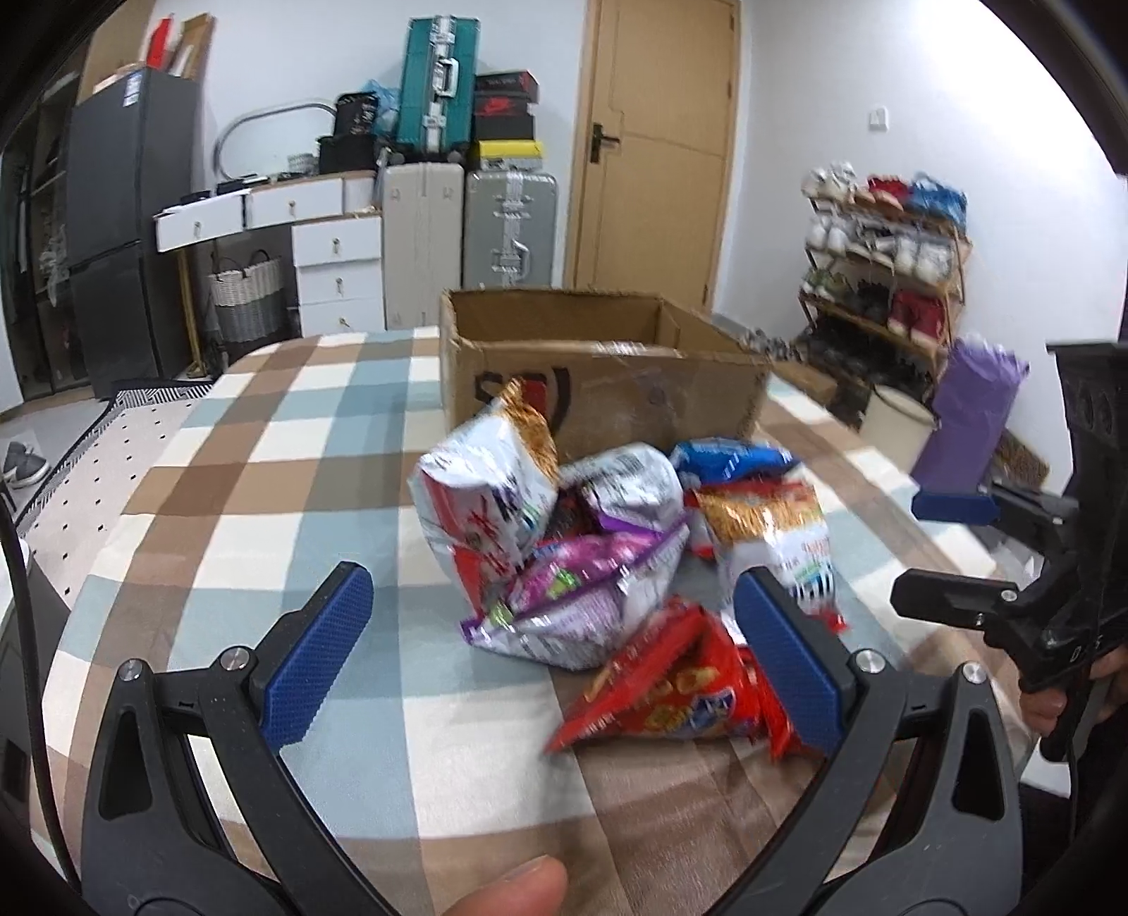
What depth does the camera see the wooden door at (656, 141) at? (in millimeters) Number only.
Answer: 2188
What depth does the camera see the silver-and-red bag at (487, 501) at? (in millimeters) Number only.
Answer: 165
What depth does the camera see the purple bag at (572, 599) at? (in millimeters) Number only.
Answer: 153
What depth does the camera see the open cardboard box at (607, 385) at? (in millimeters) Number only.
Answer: 240
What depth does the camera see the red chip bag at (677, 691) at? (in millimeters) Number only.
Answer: 126
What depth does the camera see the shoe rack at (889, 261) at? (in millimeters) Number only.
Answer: 1143
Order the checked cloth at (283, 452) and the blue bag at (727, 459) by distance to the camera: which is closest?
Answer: blue bag
